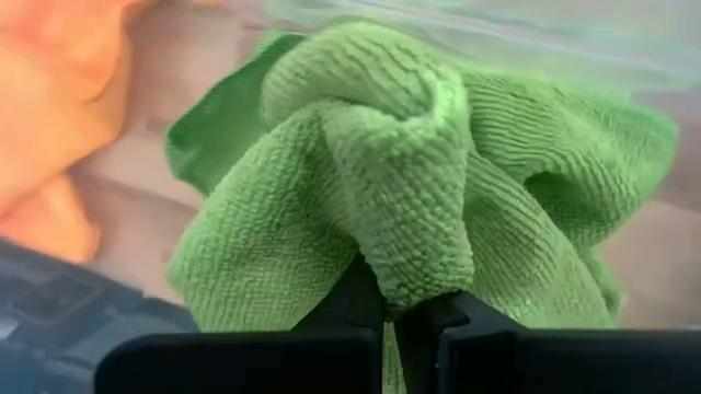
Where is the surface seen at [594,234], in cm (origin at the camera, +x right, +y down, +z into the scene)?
(8.0, 1.3, 12.0)

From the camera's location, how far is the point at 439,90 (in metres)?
0.083

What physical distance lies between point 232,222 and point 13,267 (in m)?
0.338

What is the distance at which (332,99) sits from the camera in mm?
94

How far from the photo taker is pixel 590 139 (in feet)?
0.362

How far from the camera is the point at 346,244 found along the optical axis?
0.101 meters

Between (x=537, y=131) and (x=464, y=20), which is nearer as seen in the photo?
(x=537, y=131)

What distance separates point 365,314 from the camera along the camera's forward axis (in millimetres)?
63

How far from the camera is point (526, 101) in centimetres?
10.8

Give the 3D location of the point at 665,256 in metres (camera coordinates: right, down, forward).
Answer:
(0.162, 0.031, 0.185)

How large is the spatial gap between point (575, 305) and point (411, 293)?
0.069 m

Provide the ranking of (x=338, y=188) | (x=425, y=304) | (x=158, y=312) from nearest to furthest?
(x=425, y=304)
(x=338, y=188)
(x=158, y=312)

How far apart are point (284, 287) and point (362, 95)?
5.7 cm

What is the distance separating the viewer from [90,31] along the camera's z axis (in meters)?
0.213

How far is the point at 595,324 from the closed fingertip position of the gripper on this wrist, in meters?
0.071

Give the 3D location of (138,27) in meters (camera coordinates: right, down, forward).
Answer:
(-0.134, -0.104, 0.216)

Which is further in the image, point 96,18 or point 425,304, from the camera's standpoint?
point 96,18

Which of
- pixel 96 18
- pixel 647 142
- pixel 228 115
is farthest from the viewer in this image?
pixel 96 18

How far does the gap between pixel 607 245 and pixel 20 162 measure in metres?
0.374

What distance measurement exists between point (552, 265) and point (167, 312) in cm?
29.9

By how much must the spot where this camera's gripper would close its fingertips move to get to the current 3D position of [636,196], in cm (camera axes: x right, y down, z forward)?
(7.9, -1.9, 0.4)

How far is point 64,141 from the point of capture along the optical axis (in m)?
0.236

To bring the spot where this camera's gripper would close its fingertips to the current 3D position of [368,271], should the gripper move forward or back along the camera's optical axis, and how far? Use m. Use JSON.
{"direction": "back", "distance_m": 0.026}

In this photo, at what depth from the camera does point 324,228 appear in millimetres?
99

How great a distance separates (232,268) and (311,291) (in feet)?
0.076

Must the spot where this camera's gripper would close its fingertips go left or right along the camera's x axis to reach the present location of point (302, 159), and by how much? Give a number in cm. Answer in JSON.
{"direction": "left", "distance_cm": 2.5}

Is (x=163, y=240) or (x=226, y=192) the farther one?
(x=163, y=240)
